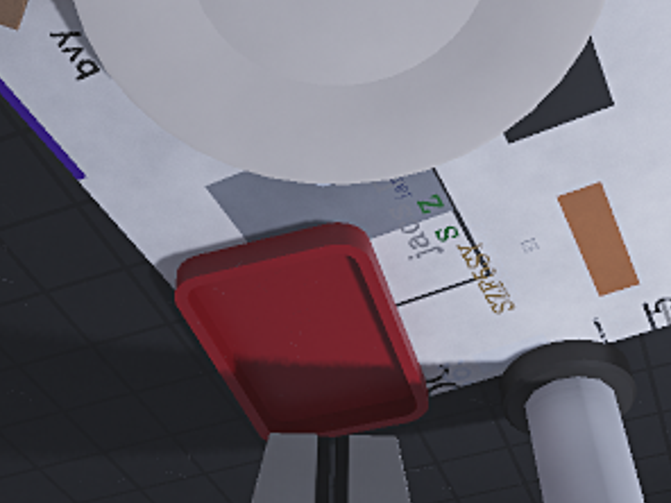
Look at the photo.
How far back from the lens is point (563, 141) (mm)?
The photo places point (563, 141) at a depth of 543 millimetres.
Is point (579, 198) less than 1000 millimetres out from the lens? (Y/N)
Y
How much distance separates the camera from point (436, 263) (mm)?
Along the camera's viewing axis, point (436, 263) is 609 millimetres out.
At what distance from the camera does point (73, 112) appear (mm)?
Looking through the camera, point (73, 112) is about 519 millimetres away.
How far off is point (216, 114) from whoever took this picture (mm)?
The range from the camera to point (216, 114) is 504 millimetres.
which one is more distant point (397, 340) or point (660, 7)
Comparing point (660, 7) and point (397, 340), the more distant object is point (397, 340).
Tell me how far it is between point (563, 141) and point (579, 198). Use mm.
distance from point (563, 141) to point (579, 198) is roughly 45 millimetres
Report the point-to-point distance between point (397, 340) and point (73, 112). Use mm.
Taking depth into account, point (397, 340) and point (73, 112) are 244 millimetres apart.
